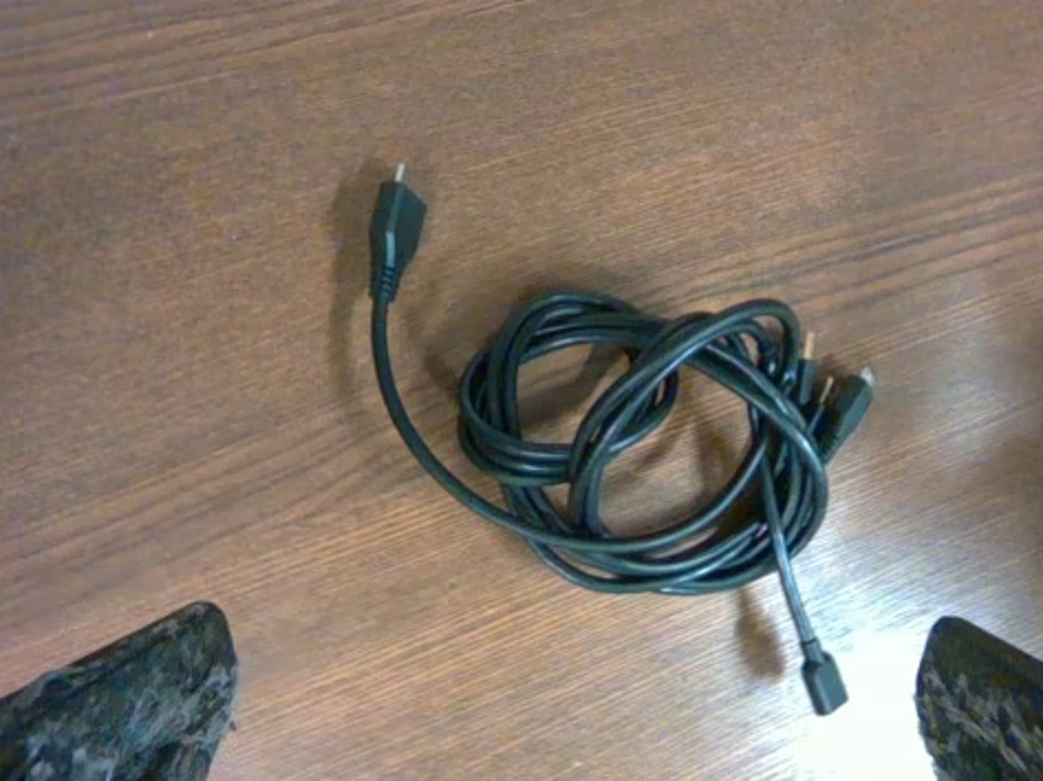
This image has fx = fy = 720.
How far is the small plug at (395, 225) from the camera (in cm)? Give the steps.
Real size ≈ 4.4 cm
Edges: (380, 298), (405, 183)
Apparent size = √((405 − 380)² + (298 − 183)²) = 118 px
Distance = focal length × real size ÷ apparent size = 720 × 4.4 ÷ 118 = 26.8 cm
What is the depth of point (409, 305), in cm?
28.1
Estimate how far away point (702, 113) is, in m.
0.309
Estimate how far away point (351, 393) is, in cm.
27.4
